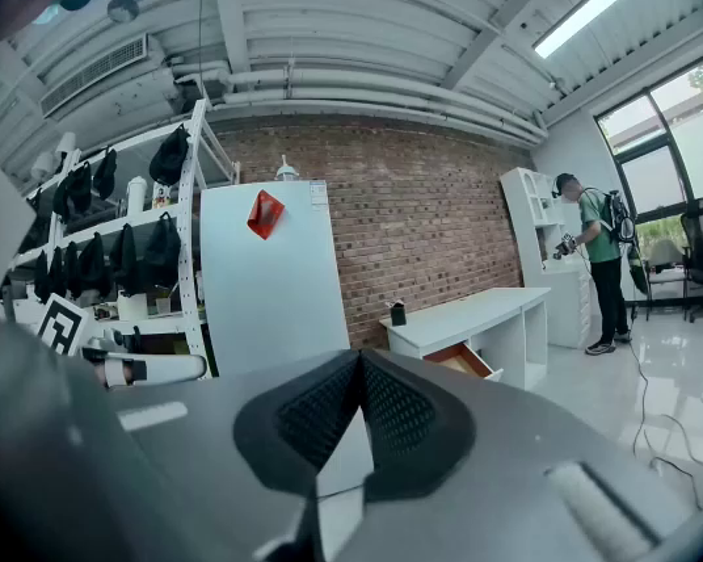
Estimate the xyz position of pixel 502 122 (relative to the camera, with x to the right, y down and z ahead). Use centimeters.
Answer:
(175.8, -179.0, 147.1)

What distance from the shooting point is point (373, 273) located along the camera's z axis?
145.0 centimetres

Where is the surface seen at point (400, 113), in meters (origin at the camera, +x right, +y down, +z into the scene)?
(0.470, -1.634, 1.494)

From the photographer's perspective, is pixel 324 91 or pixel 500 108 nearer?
pixel 324 91

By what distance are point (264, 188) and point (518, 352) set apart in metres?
1.83

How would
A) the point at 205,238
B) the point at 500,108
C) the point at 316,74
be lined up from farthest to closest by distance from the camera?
the point at 500,108 → the point at 316,74 → the point at 205,238

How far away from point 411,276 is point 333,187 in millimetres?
921

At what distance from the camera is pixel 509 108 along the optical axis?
1.50m

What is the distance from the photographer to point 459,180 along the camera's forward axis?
5.384 ft

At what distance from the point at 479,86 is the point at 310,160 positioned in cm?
206.4

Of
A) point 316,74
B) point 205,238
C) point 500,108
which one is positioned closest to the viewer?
point 205,238

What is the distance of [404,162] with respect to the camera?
151.5 cm

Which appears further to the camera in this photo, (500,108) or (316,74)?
(500,108)

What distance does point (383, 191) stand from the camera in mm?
1472

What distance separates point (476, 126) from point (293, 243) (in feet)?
7.87

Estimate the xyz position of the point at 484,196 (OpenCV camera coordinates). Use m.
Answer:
(1.415, -0.871, 1.707)

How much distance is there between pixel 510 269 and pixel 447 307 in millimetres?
1094

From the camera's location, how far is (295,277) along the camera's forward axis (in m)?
0.74

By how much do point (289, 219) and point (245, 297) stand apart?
33.6 centimetres

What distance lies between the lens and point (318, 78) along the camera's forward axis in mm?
947

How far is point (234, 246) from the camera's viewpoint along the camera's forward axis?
2.241 ft

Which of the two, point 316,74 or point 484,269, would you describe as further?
point 484,269

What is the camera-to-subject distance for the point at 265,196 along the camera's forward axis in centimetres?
69.8
